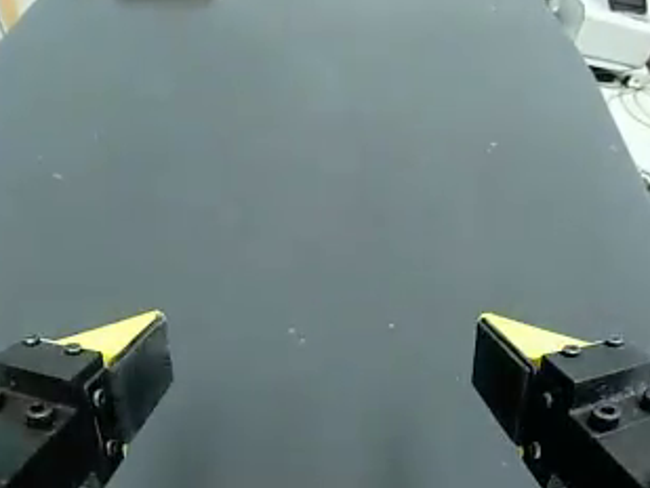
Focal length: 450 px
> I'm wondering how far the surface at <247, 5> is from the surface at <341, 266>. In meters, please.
0.329 m or so.
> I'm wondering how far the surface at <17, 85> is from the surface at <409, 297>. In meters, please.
0.421 m or so.
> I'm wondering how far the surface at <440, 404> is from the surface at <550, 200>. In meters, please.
0.179 m or so.
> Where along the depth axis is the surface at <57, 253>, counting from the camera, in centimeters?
I'd say 27.0 cm.
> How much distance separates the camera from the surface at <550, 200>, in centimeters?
31.2 cm from the camera.
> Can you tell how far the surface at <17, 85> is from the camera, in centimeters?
It's roughly 35.7 cm from the lens.
